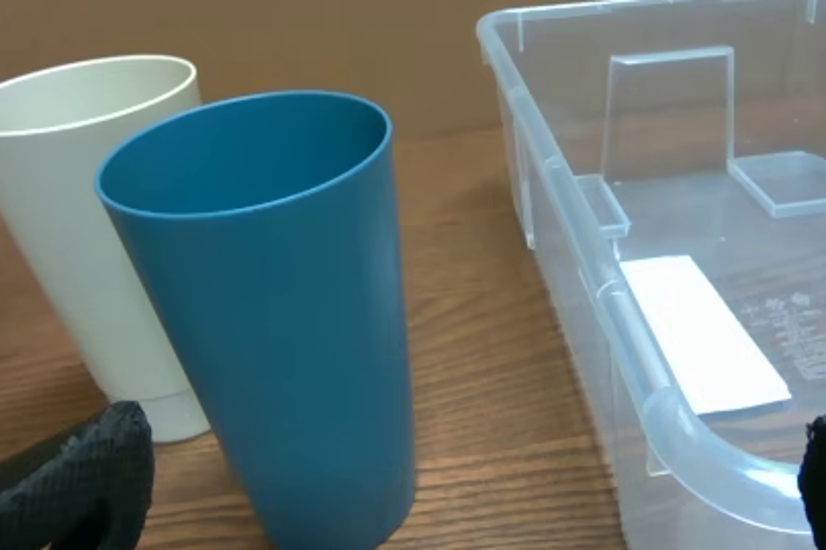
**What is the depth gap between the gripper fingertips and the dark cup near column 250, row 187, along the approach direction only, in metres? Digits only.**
0.160

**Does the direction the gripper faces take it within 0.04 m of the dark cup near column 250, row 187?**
no

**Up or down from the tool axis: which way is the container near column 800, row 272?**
down

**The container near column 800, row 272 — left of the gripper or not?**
no

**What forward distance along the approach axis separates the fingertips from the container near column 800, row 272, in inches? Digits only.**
10.6

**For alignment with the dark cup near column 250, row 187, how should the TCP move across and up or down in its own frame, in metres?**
0.089 to the left; 0.034 down

